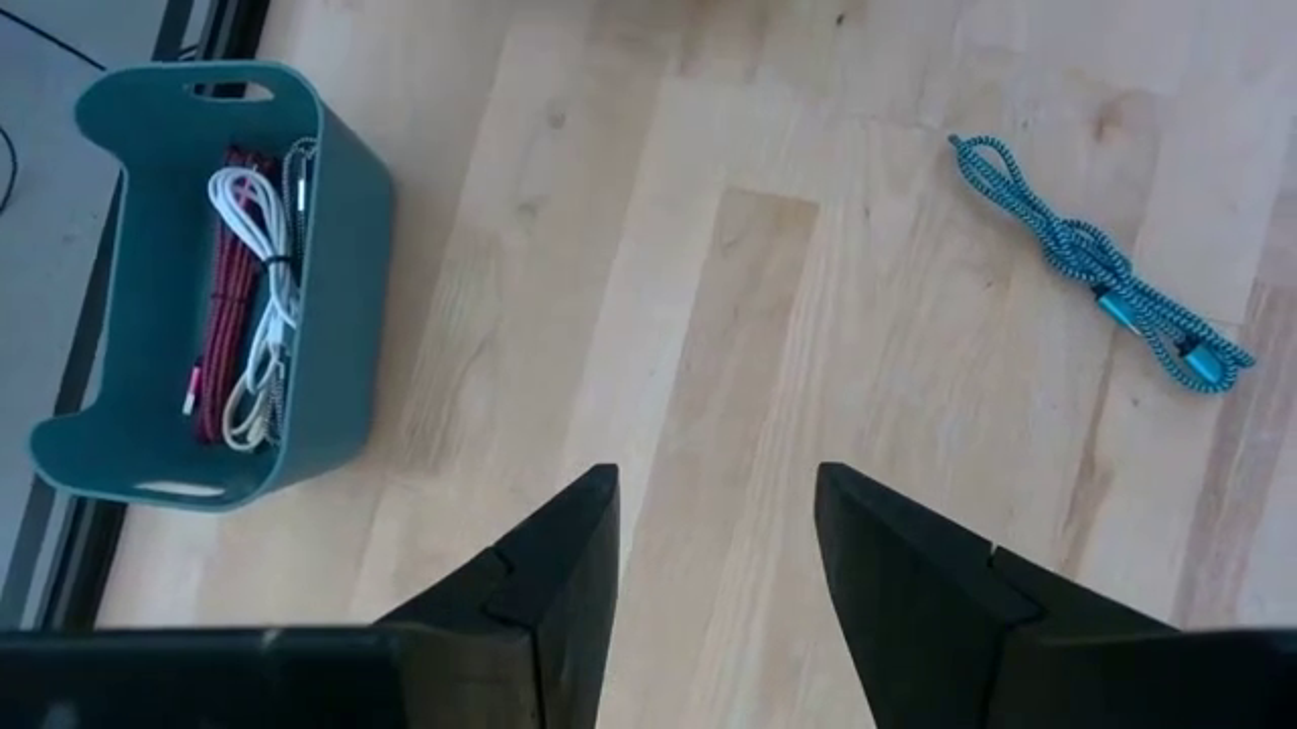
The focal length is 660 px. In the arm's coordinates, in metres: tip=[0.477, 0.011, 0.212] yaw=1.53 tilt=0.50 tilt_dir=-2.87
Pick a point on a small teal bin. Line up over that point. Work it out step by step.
Small teal bin: at (118, 452)
Going straight down, the gripper lands at: (750, 466)
Offset right in the image ≈ -0.311 m
Offset up in the image ≈ 0.006 m
Image right, in the arm's axes = (cos(yaw), sin(yaw)) = (cos(1.53), sin(1.53)) = (0.041, 0.999)
Image up, in the arm's axes = (-sin(yaw), cos(yaw)) = (-0.999, 0.041)
Move = offset right · image right + offset up · image up = -0.311 · (0.041, 0.999) + 0.006 · (-0.999, 0.041) = (-0.019, -0.310) m
New position = tip + move = (0.477, 0.011) + (-0.019, -0.310) = (0.458, -0.299) m
Length of the move = √((-0.019)² + (-0.310)²) = 0.311 m
Lined up before moving (within 0.02 m)? 0.311 ≥ 0.02, so no
